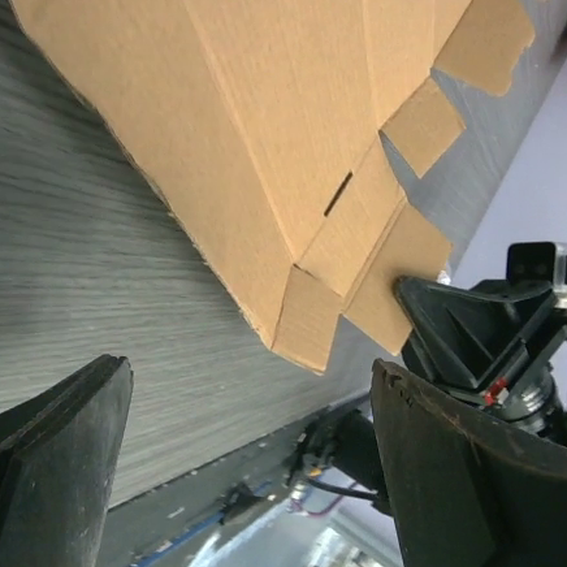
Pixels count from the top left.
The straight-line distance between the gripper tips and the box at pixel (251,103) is 96 mm.
